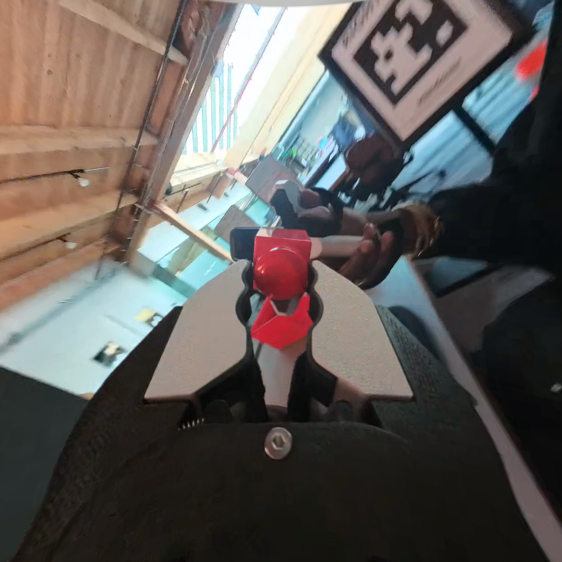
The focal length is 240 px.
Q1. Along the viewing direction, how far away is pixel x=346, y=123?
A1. 13.1 feet

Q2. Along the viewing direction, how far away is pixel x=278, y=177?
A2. 4.9 feet

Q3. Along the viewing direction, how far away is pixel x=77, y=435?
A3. 0.2 feet

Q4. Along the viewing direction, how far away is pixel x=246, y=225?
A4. 5.4 feet

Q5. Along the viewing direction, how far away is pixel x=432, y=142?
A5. 8.2 feet

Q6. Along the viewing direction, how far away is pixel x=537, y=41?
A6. 3.0 feet

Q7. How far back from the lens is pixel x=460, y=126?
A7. 7.2 feet

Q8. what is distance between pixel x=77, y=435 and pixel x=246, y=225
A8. 5.5 feet

